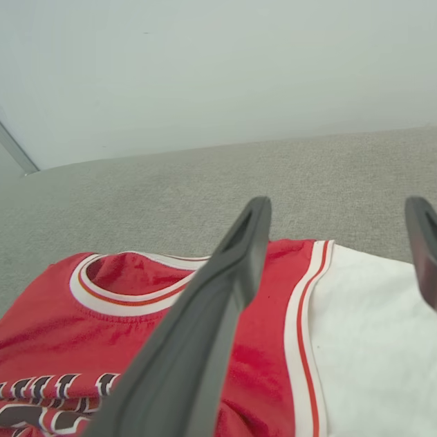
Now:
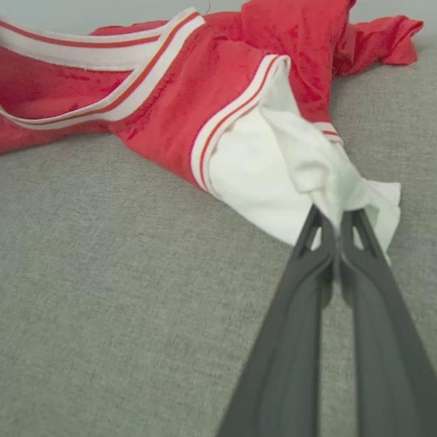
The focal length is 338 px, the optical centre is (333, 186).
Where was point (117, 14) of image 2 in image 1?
[193, 136]
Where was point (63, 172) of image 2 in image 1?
[206, 205]
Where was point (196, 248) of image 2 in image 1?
[299, 226]
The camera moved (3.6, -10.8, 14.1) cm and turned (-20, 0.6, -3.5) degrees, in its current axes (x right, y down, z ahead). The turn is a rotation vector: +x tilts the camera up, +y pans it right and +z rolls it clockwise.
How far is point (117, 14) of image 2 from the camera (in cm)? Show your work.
Same point in image 1: (193, 136)
Lens distortion: too large to triangulate
Depth by eye ≈ 51.9 cm
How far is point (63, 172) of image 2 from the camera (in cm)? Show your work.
Same point in image 1: (206, 205)
Lens distortion: too large to triangulate
Depth by eye ≈ 21.8 cm
